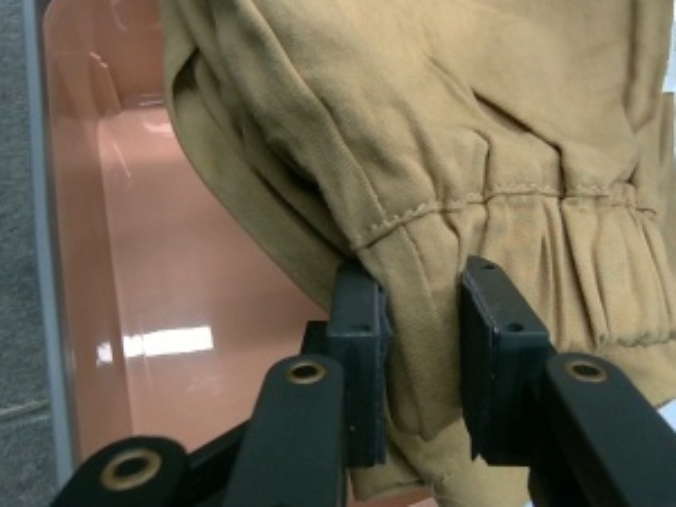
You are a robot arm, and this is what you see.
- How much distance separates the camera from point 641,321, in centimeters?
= 14.5
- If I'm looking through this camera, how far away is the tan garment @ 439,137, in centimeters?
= 10.3
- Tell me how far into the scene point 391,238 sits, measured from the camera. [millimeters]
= 94
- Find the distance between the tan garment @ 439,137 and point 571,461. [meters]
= 0.068
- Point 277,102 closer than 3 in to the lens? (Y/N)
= N.
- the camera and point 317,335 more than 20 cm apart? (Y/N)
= N.
